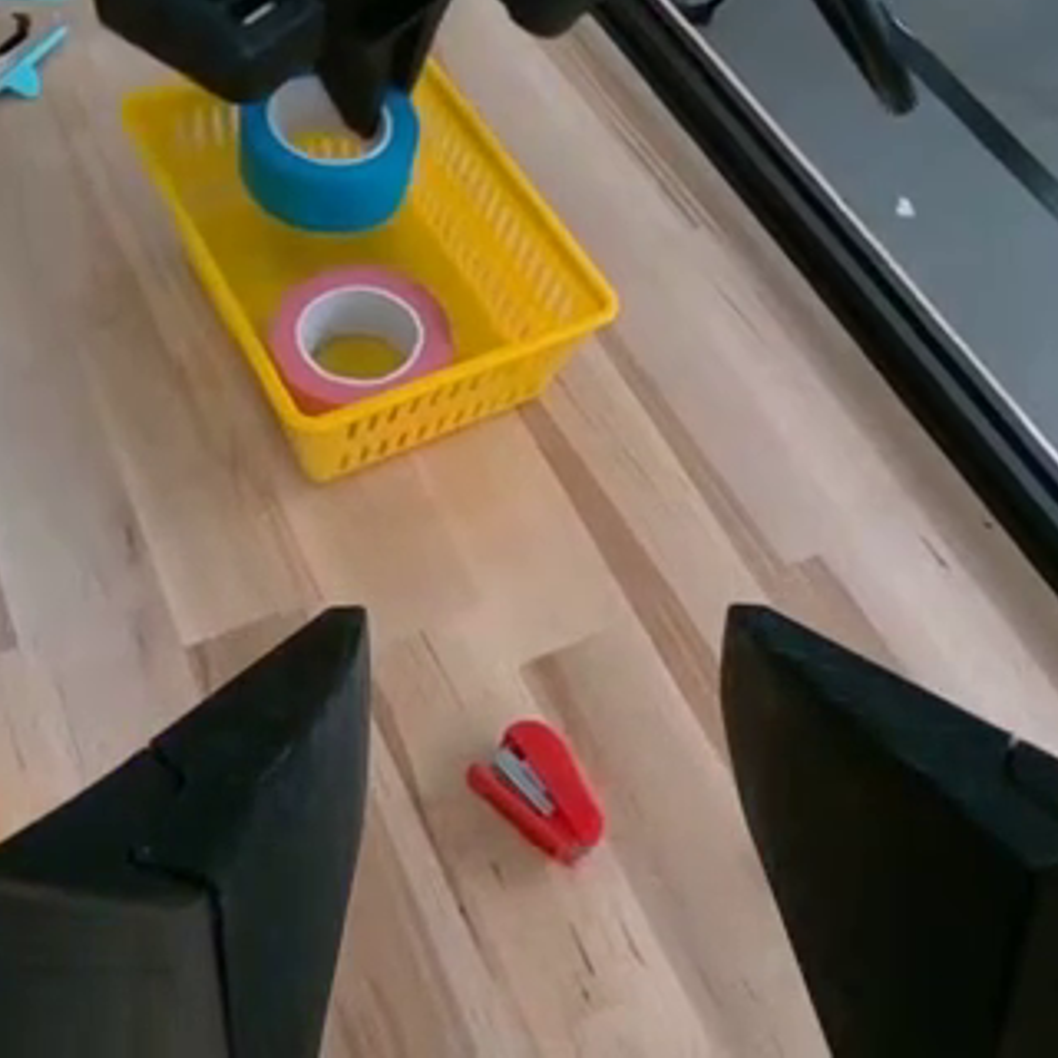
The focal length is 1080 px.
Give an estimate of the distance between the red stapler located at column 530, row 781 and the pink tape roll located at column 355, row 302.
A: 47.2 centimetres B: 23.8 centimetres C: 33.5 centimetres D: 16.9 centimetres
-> D: 16.9 centimetres
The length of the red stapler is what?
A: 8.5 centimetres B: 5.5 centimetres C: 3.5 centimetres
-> C: 3.5 centimetres
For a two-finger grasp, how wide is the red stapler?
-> 2.3 centimetres
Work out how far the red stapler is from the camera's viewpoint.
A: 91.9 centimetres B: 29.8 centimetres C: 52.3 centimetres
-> B: 29.8 centimetres
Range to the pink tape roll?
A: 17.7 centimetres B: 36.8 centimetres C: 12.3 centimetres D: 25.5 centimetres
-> B: 36.8 centimetres
